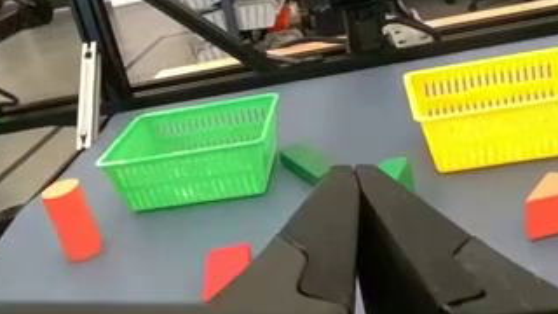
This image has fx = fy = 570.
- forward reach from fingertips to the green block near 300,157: 35.8 cm
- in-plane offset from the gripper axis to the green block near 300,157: 0.7 cm left / 17.8 cm down
